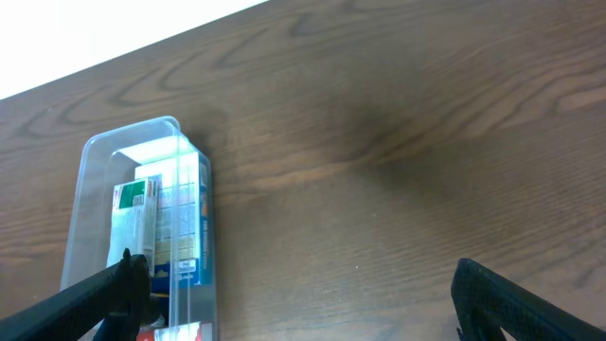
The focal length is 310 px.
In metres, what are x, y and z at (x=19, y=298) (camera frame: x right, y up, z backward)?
(-0.400, -0.185, -0.435)

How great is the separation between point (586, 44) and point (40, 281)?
794 millimetres

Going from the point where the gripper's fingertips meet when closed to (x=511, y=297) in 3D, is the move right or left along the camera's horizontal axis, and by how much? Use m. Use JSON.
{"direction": "right", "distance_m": 0.049}

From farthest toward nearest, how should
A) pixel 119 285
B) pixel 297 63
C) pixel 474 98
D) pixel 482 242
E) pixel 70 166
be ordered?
pixel 70 166
pixel 297 63
pixel 474 98
pixel 482 242
pixel 119 285

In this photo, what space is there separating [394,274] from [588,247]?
190mm

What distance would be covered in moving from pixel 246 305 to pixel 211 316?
0.137 ft

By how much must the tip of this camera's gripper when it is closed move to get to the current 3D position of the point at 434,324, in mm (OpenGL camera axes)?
(136, -123, -215)

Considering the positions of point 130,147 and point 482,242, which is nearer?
point 482,242

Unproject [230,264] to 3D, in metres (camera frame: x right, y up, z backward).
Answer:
(-0.087, -0.119, -0.381)

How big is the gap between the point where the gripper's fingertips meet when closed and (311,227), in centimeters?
28.3

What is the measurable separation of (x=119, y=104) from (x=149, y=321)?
1.215 feet

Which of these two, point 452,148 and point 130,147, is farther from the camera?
point 130,147

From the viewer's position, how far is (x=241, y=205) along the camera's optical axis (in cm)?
40.7

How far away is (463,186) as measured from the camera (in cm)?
35.1

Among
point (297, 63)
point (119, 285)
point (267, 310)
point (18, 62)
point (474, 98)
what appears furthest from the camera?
point (18, 62)

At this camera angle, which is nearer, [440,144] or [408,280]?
[408,280]

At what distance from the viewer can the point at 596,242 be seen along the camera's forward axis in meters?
0.303

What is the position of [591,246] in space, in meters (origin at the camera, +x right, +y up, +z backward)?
(0.289, -0.077, -0.302)

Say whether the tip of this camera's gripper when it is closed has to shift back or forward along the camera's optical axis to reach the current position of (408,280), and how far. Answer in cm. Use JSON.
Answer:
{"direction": "forward", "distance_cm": 23.5}

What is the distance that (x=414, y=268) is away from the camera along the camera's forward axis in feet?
1.091

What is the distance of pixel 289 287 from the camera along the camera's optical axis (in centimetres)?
35.6

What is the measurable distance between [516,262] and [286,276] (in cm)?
24.5

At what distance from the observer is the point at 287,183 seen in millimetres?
403

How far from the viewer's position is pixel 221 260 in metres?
0.387

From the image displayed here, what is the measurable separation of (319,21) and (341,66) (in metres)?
0.101

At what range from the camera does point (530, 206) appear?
0.327 m

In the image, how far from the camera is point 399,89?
414 mm
